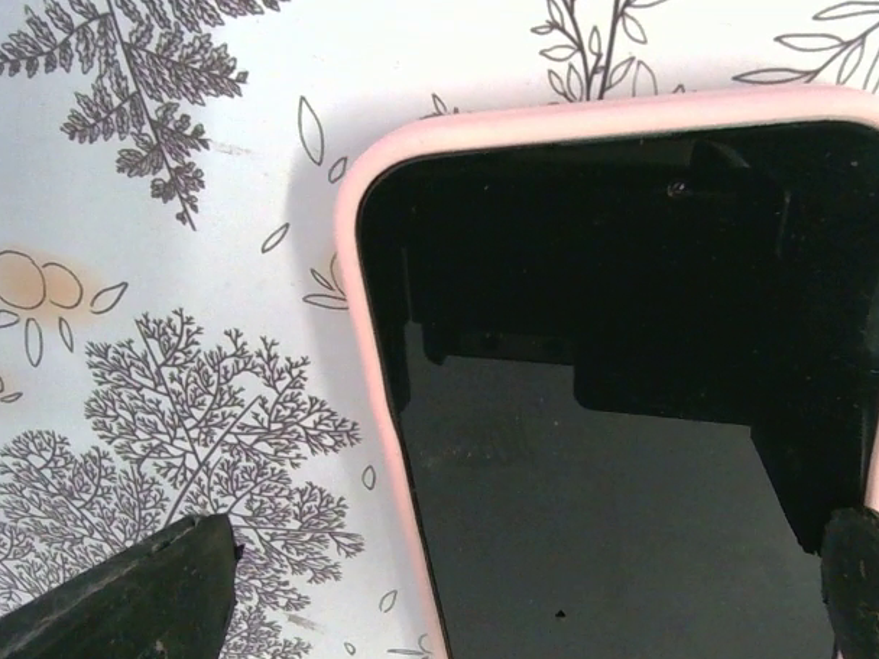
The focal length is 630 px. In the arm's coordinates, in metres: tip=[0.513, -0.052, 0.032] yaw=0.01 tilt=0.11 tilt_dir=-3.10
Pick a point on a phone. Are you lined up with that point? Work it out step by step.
Phone: pixel (628, 262)
Where the gripper would land: (534, 488)
Offset right in the picture ~ 0.013 m
Offset up in the picture ~ 0.042 m
Picture right, in the arm's axes = (cos(yaw), sin(yaw)) = (cos(0.01), sin(0.01)) = (1.000, 0.010)
Picture up, in the arm's axes = (-sin(yaw), cos(yaw)) = (-0.010, 1.000)
Move = offset right * picture right + offset up * picture up = 0.013 * (1.000, 0.010) + 0.042 * (-0.010, 1.000) = (0.013, 0.042) m
Target = tip + move = (0.513, -0.052) + (0.013, 0.042) = (0.526, -0.010) m
Length of the move = sqrt(0.013**2 + 0.042**2) = 0.044 m
Lined up (within 0.02 m)? 0.044 >= 0.02, so no
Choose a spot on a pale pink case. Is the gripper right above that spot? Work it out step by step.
Pale pink case: pixel (807, 103)
Where the gripper would land: (534, 488)
Offset right in the picture ~ 0.034 m
Offset up in the picture ~ 0.063 m
Picture right, in the arm's axes = (cos(yaw), sin(yaw)) = (cos(0.01), sin(0.01)) = (1.000, 0.010)
Picture up, in the arm's axes = (-sin(yaw), cos(yaw)) = (-0.010, 1.000)
Move = offset right * picture right + offset up * picture up = 0.034 * (1.000, 0.010) + 0.063 * (-0.010, 1.000) = (0.033, 0.063) m
Target = tip + move = (0.513, -0.052) + (0.033, 0.063) = (0.546, 0.011) m
Length of the move = sqrt(0.033**2 + 0.063**2) = 0.071 m
Lined up (within 0.02 m)? 0.071 >= 0.02, so no
